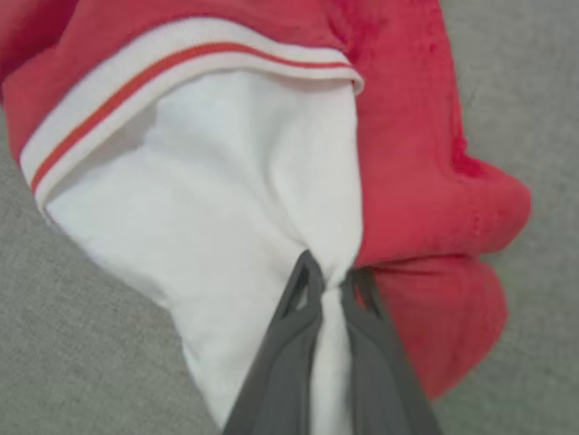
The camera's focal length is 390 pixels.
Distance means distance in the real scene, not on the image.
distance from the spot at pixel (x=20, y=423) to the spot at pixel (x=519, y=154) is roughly 22.4 cm
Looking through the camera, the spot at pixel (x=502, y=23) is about 17.9 cm away.
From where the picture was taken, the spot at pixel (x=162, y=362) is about 14.4 cm away.
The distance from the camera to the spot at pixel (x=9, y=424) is 14.8 cm.
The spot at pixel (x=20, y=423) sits 14.7 cm from the camera.
